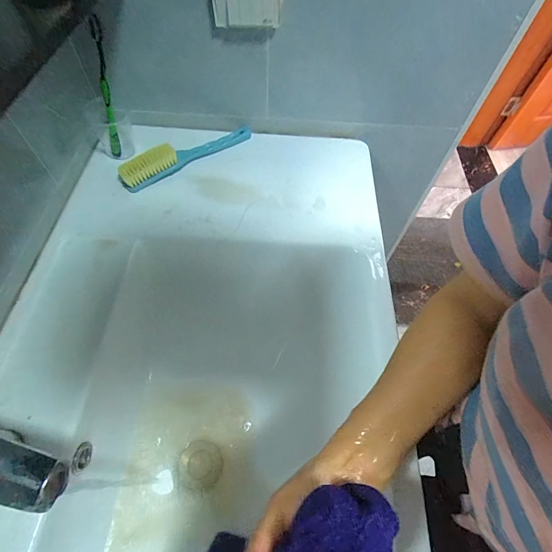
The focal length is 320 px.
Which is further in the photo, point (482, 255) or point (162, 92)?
point (162, 92)

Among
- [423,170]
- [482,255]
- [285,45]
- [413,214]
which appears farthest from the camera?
[413,214]

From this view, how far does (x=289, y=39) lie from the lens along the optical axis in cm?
46.2

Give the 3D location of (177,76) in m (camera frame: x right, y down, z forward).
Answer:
(-0.153, -0.311, 0.502)

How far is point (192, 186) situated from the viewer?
513 millimetres

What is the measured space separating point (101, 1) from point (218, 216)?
277 mm

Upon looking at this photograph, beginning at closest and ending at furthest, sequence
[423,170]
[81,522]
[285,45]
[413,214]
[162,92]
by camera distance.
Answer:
1. [81,522]
2. [285,45]
3. [162,92]
4. [423,170]
5. [413,214]

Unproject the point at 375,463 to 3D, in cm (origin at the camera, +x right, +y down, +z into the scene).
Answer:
(8.4, 15.8, 27.2)

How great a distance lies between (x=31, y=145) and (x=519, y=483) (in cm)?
58.5

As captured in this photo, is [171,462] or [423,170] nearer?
[171,462]

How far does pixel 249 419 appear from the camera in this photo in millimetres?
476

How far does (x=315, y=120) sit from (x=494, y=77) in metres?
0.278

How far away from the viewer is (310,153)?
22.39 inches

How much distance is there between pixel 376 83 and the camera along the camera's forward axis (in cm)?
53.4

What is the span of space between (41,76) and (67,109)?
0.182ft

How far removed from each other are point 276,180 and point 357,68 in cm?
21.4

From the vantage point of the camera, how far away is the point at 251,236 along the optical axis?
1.555 ft

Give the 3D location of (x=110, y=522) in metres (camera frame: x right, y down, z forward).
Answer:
(-0.207, 0.308, 0.403)

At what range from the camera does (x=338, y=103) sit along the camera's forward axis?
0.551 metres

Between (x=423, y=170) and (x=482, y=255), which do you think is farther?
(x=423, y=170)

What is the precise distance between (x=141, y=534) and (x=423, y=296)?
125.7cm

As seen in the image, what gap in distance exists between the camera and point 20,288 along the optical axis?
405 millimetres

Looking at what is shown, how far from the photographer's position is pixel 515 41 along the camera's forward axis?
453 mm
